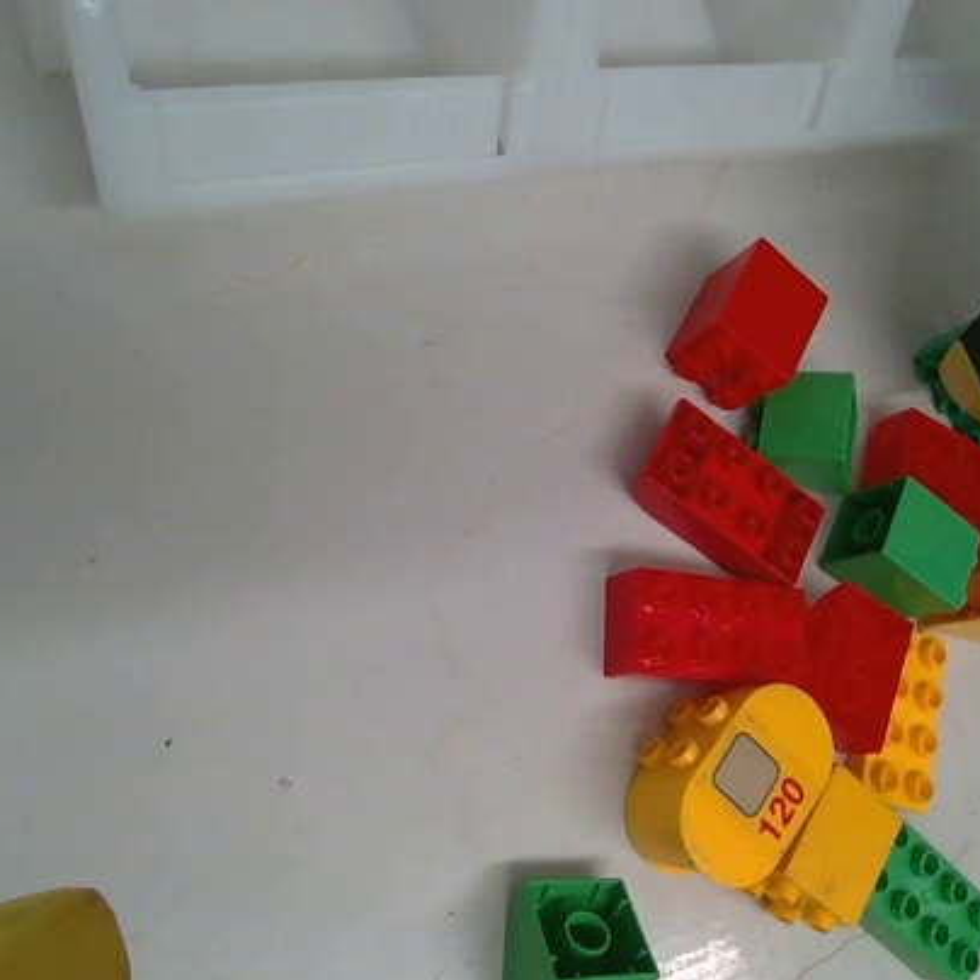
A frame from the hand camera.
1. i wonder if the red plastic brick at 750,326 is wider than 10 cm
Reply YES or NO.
NO.
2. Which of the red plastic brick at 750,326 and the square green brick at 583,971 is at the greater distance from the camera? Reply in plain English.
The more distant is the red plastic brick.
